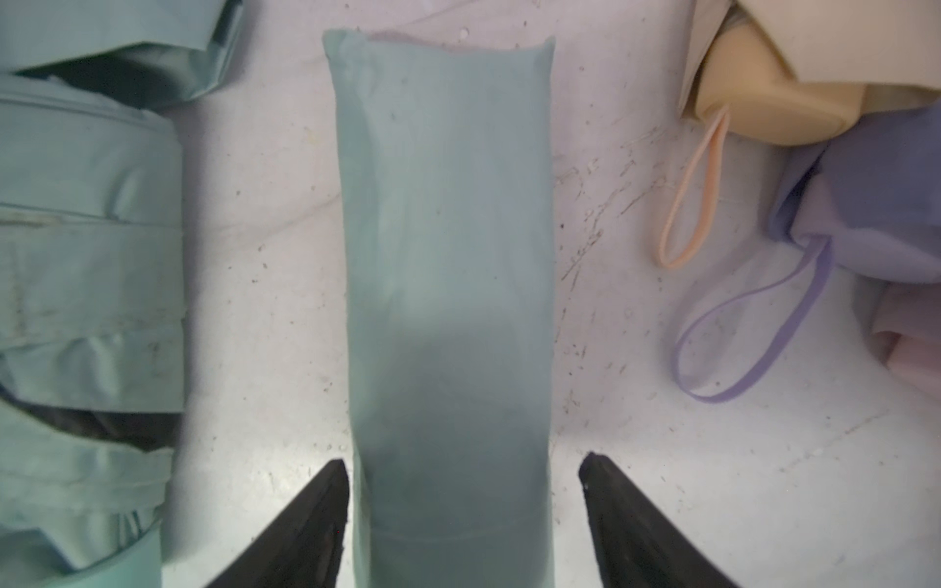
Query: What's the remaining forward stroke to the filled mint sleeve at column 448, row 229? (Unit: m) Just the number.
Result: 0.042
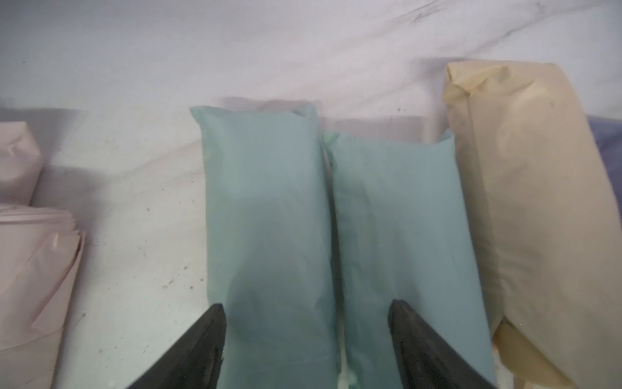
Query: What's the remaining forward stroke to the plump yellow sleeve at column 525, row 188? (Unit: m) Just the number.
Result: 0.042
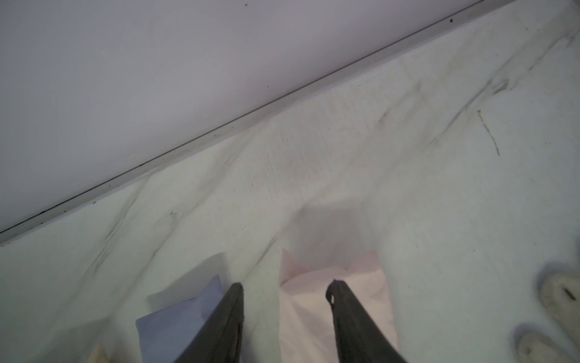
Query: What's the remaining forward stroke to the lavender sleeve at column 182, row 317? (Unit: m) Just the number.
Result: 0.035
